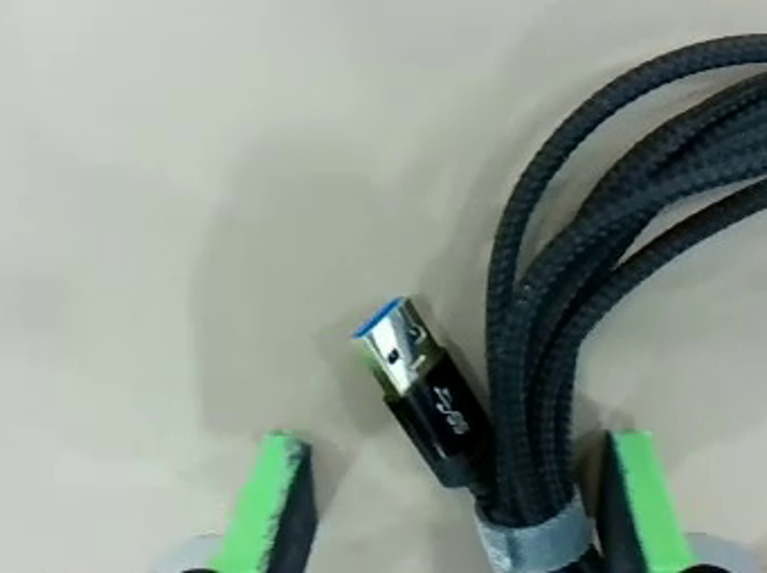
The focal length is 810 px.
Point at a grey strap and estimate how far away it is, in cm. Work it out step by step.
Position in the image: (520, 549)
Edges: (483, 549), (590, 529)
Size in the image = sqrt((590 - 483)^2 + (549 - 529)^2) = 109 px
Real size ≈ 1.9 cm
Depth = focal length * real size / size in the image = 810 * 1.9 / 109 = 14.1 cm
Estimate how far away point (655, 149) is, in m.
0.12
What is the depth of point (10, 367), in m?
0.15
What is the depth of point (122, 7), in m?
0.13
